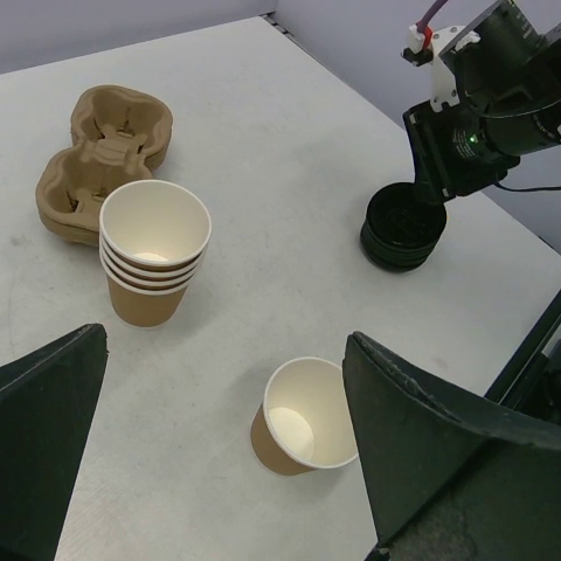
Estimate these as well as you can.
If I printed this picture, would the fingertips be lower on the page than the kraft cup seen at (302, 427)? No
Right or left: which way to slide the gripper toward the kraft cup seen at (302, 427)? Right
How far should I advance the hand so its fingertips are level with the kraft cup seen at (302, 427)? 92 millimeters
